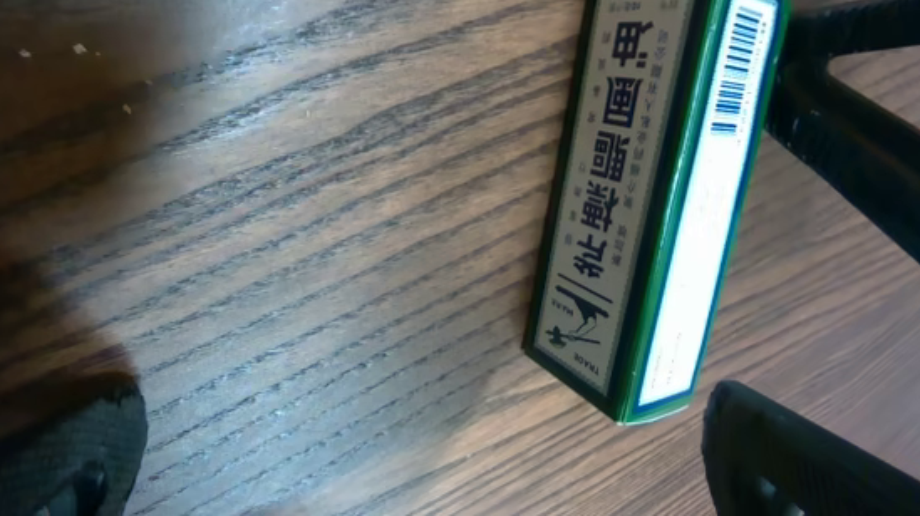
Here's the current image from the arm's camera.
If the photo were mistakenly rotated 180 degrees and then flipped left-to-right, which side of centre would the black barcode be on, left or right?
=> right
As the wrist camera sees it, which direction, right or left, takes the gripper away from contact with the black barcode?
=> left
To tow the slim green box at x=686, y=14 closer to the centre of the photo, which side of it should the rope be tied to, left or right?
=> left
